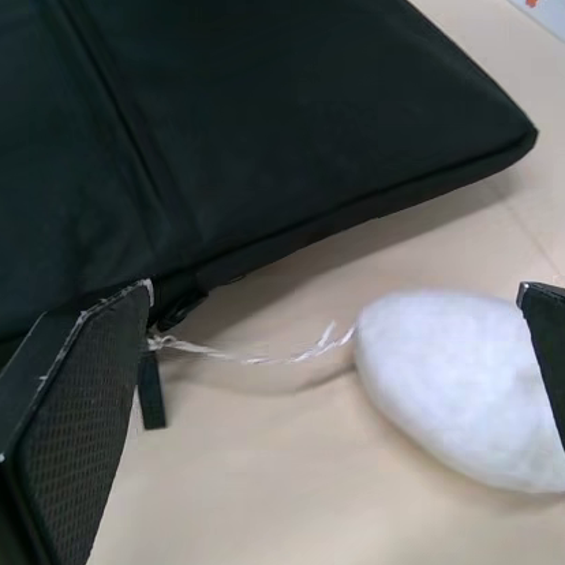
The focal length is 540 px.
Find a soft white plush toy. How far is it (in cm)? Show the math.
Position in the image: (446, 359)
Endpoints: (424, 291), (486, 483)
Apparent size = sqrt((486 - 424)^2 + (483 - 291)^2) = 202 px
Actual size ≈ 6.8 cm
Distance from the camera = focal length * actual size / apparent size = 540 * 6.8 / 202 = 18.2 cm
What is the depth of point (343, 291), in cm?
21.0
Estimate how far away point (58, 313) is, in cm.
7.9
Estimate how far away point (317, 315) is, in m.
0.202
